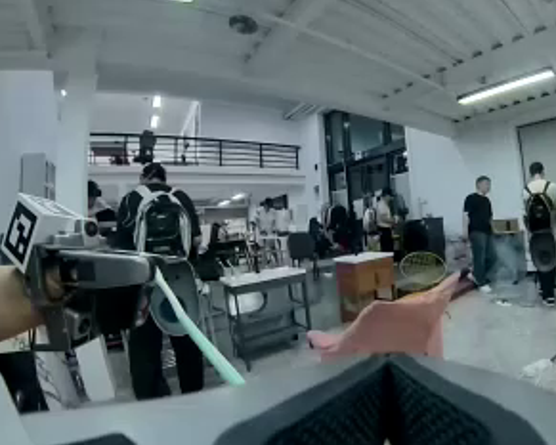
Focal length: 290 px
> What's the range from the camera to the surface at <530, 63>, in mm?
2251 millimeters
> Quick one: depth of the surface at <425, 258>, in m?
3.268 meters
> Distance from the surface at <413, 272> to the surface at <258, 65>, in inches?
113.8 inches
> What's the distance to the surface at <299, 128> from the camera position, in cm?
647.5 centimeters
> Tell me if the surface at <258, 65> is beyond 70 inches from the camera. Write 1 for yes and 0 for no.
1
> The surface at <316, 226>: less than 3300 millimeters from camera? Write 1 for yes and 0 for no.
0
